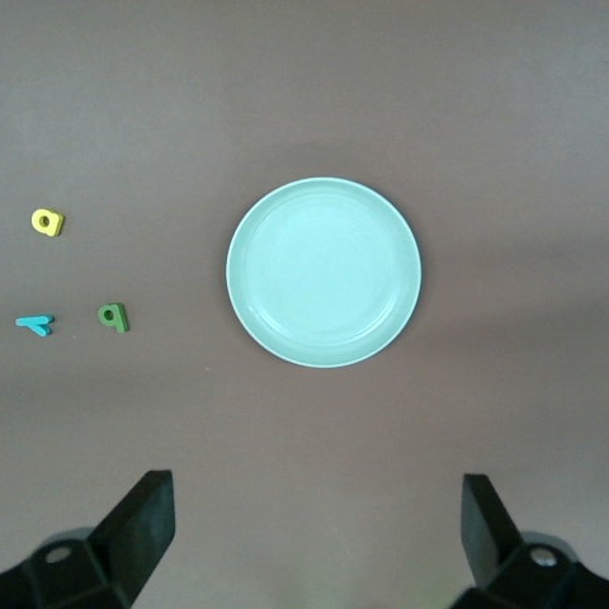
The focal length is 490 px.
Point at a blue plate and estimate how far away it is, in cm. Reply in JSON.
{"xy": [324, 267], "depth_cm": 52.0}
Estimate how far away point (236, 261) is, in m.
0.502
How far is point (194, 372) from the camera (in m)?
0.552
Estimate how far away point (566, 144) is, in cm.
49.8
